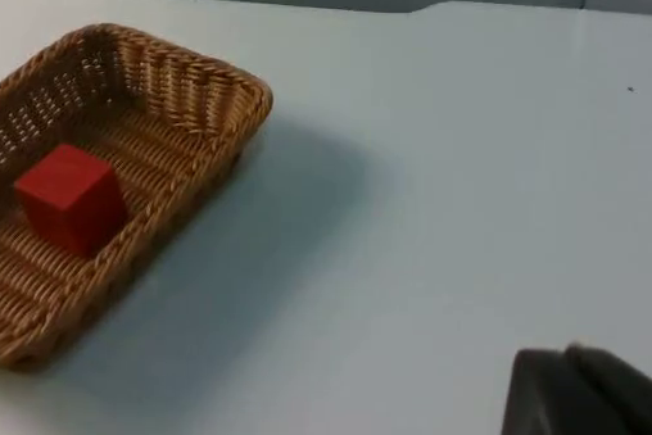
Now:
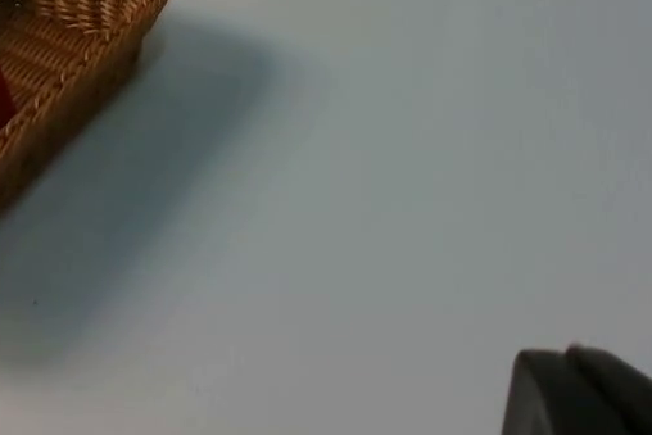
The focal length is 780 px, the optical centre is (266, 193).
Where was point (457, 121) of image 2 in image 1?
[551, 235]
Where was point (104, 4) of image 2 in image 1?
[210, 107]
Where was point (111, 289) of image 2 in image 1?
[209, 392]
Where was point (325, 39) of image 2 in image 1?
[418, 143]
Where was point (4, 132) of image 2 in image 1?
[118, 239]
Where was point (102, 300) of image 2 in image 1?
[200, 404]
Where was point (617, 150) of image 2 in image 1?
out of view
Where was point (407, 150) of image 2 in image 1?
[500, 263]
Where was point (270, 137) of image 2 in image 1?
[363, 243]
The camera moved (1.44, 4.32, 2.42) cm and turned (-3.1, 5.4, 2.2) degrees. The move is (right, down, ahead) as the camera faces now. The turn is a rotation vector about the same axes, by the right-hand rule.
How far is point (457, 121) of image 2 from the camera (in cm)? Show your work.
Same point in image 1: (551, 235)
Lens distortion: small
Corrected for the turn = (551, 235) rotated by (3.1, -5.4, -2.2) degrees = (471, 183)
Parallax in y = 183 − 121 = 62 px
Pixels from centre = 183 − 193 = -10 px
Depth = (focal length × move down − pixels from centre × move ahead) / parallax = (780 × 4.32 − (-10) × 2.42) / 62 = (3369.6 − (-24.2)) / 62 = 3393.8 / 62 = 54.7 cm
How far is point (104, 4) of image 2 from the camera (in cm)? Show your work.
Same point in image 1: (210, 107)
Lens distortion: small
Corrected for the turn = (210, 107) rotated by (3.1, -5.4, -2.2) degrees = (131, 66)
Parallax in y = 66 − 4 = 62 px
Pixels from centre = 66 − 193 = -127 px
Depth = (focal length × move down − pixels from centre × move ahead) / parallax = (780 × 4.32 − (-127) × 2.42) / 62 = (3369.6 − (-307.34)) / 62 = 3676.94 / 62 = 59.3 cm
